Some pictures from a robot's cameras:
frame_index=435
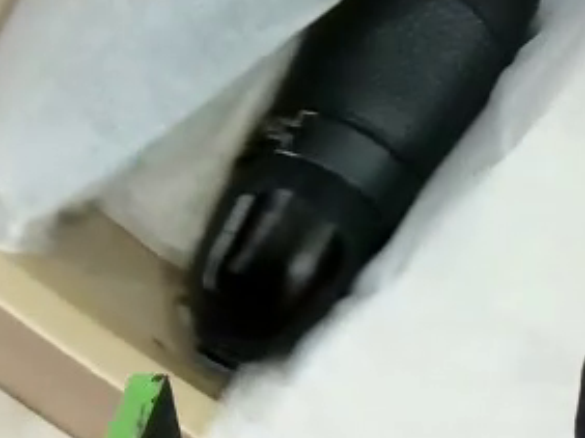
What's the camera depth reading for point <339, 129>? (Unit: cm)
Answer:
27.5 cm
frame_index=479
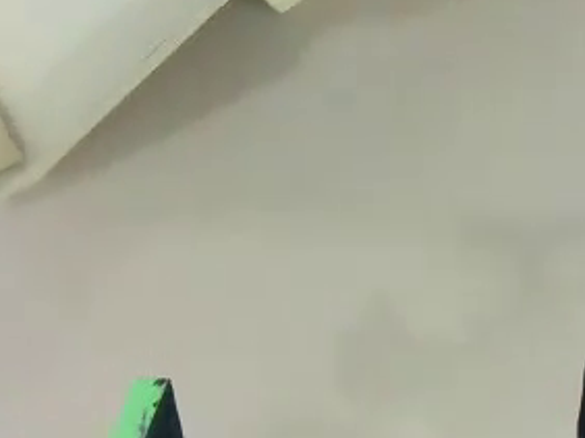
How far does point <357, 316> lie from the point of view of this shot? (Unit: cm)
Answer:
41.7 cm
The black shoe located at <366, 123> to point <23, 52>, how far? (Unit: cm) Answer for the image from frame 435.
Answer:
14.2 cm
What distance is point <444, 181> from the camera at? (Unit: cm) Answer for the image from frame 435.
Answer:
27.9 cm
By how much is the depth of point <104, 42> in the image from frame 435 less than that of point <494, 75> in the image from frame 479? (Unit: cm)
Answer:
10.1 cm
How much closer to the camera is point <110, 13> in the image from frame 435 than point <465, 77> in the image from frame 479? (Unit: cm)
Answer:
11.0 cm
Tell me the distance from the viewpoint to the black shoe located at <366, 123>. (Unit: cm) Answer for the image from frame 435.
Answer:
27.3 cm
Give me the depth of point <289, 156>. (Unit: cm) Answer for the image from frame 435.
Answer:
28.0 cm
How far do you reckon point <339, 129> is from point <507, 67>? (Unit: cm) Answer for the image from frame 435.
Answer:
6.7 cm
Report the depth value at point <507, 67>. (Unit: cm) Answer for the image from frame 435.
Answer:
27.0 cm
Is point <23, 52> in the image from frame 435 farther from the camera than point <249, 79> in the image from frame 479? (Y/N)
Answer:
N
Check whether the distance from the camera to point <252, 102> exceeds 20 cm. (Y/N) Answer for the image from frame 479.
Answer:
Y
